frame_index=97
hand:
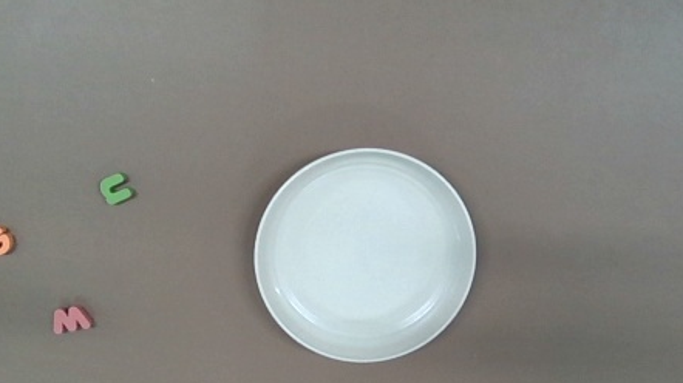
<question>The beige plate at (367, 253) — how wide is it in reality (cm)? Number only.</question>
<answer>20.0</answer>
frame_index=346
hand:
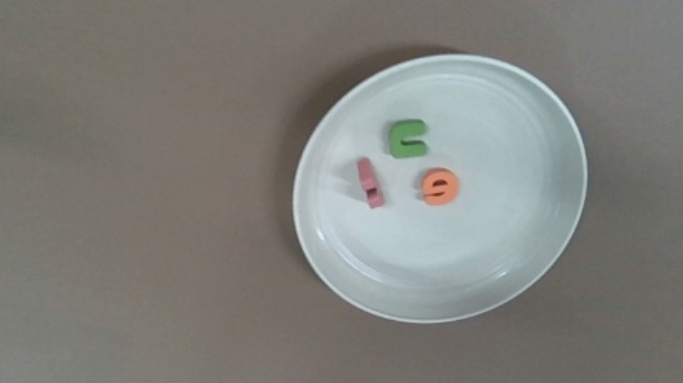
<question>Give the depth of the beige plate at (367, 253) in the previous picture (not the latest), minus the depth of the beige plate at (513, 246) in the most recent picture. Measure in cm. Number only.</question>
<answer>11.1</answer>
